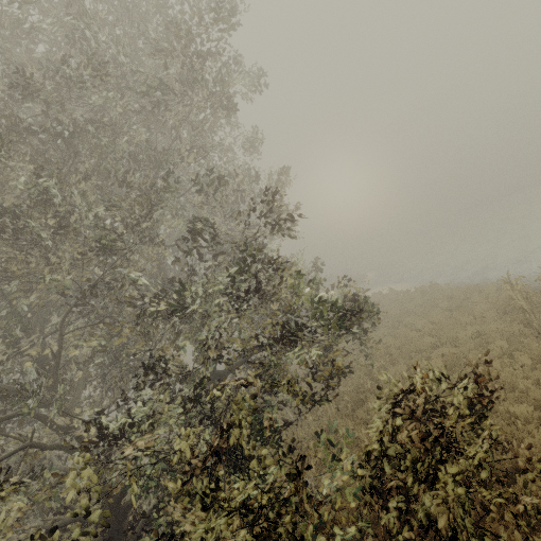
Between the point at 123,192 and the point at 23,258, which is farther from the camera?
the point at 123,192

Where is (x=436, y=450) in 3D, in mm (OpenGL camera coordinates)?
(2596, -2755, -5348)

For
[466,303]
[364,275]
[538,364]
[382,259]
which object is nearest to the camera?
[538,364]

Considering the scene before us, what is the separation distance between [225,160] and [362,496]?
456 inches

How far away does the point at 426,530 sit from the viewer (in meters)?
5.45

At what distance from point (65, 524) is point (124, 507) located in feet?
3.55

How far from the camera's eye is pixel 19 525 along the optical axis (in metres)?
3.98

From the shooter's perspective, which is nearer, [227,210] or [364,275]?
[227,210]

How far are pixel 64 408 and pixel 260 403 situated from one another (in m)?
4.47

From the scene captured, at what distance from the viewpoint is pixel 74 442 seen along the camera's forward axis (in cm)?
1265

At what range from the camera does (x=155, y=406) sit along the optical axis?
6.40 metres

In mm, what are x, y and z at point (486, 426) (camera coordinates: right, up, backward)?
(3560, -2536, -5571)

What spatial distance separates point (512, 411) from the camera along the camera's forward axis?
823 cm

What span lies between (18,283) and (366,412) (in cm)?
1082

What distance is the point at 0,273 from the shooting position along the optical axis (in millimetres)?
6010

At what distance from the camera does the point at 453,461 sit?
5008 mm

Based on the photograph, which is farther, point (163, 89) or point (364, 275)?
point (364, 275)

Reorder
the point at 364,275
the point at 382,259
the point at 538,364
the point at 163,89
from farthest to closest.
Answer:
1. the point at 382,259
2. the point at 364,275
3. the point at 538,364
4. the point at 163,89

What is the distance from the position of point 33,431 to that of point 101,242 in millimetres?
3597

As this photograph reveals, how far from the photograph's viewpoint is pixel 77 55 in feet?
29.8
